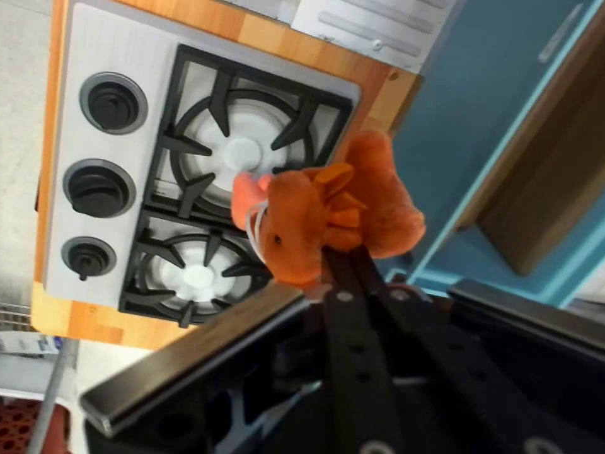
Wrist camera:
| foreground pick, the spot at pixel (499, 78) vs the spot at pixel (604, 154) | the spot at pixel (499, 78) |
| the spot at pixel (48, 215) or the blue planter located at (464, 81) in front | the blue planter located at (464, 81) |
| distance camera to the spot at pixel (486, 217) | 34.4 cm |
| the spot at pixel (285, 168) z-depth | 37.9 cm |
